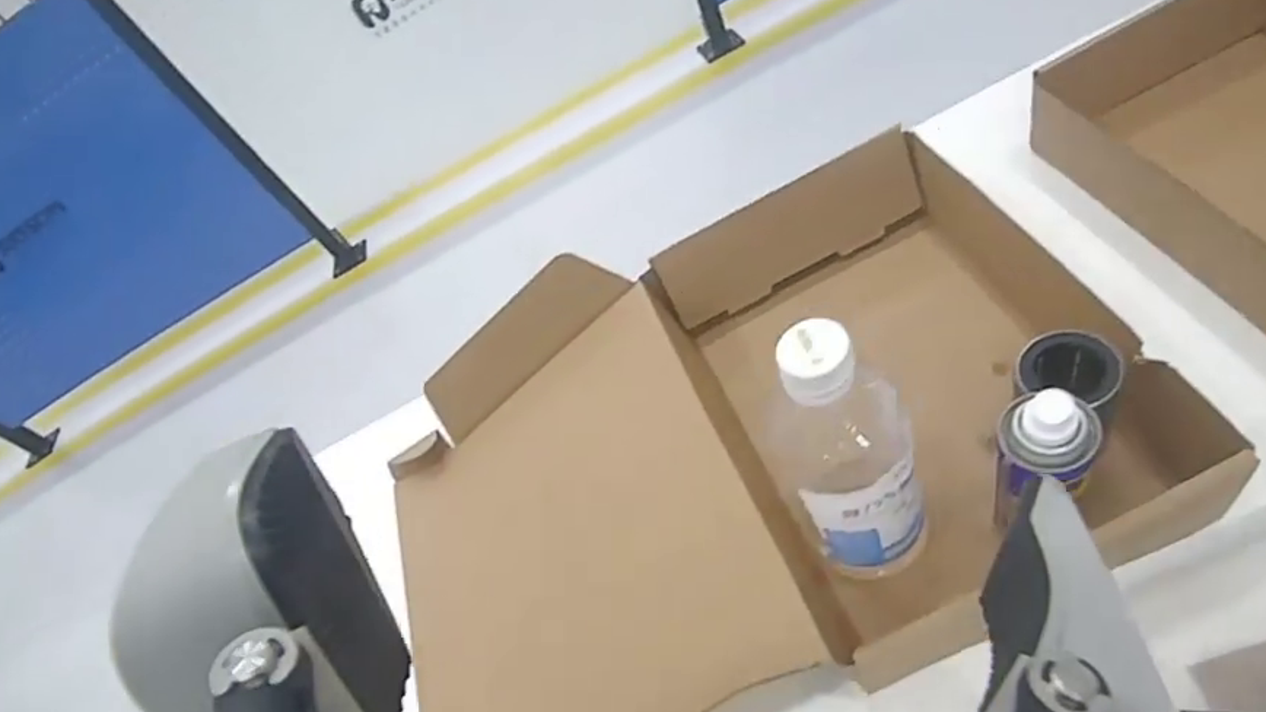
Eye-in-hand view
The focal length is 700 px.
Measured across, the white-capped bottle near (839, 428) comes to 6cm.
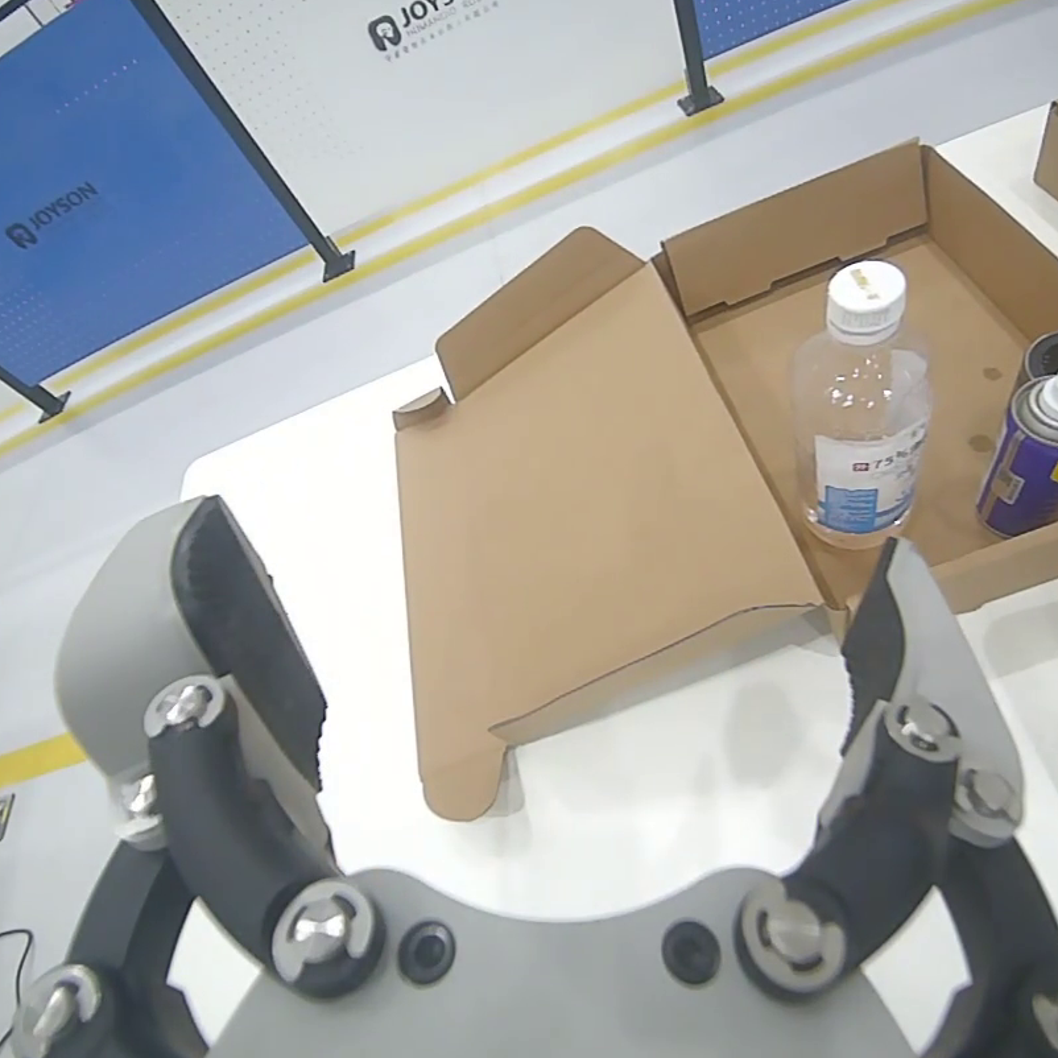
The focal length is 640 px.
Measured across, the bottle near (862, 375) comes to 6cm.
